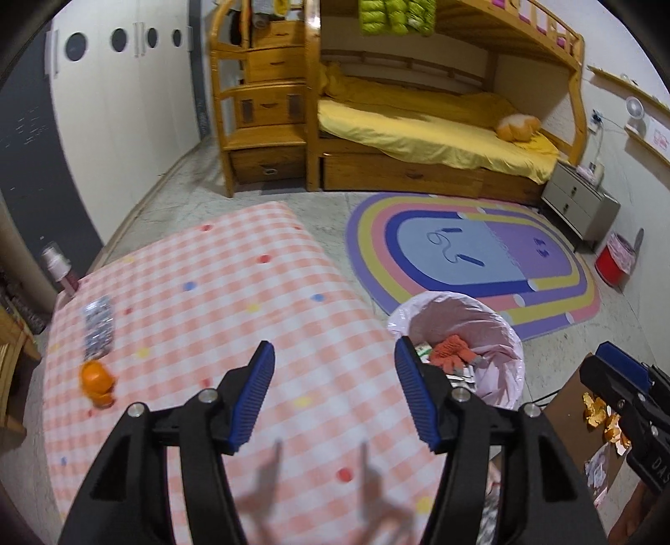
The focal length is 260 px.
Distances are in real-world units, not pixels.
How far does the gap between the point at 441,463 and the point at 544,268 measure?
1247 mm

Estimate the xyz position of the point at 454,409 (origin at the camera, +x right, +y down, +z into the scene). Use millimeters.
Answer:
(38, 40, 68)

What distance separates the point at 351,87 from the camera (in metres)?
1.627

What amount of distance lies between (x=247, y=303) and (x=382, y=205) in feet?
3.500

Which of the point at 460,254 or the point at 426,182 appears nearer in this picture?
the point at 460,254

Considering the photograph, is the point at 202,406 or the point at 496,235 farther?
the point at 496,235

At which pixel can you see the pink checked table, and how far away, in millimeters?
[201,302], 258 millimeters

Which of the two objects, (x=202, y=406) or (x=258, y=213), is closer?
(x=202, y=406)

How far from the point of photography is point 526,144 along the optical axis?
1.307 metres

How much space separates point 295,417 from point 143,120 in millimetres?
1776

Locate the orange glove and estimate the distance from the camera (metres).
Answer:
[452,350], 0.503 metres

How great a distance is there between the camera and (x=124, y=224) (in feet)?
3.436

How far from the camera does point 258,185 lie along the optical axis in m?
1.330

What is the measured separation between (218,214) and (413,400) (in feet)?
4.141

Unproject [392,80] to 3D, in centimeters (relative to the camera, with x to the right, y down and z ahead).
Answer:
(56.2, -194.4, 185.7)

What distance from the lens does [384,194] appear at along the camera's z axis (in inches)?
49.90

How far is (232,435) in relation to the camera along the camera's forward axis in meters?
0.062

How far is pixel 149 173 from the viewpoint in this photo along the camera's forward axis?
4.011 feet

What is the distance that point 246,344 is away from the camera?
8.97 inches
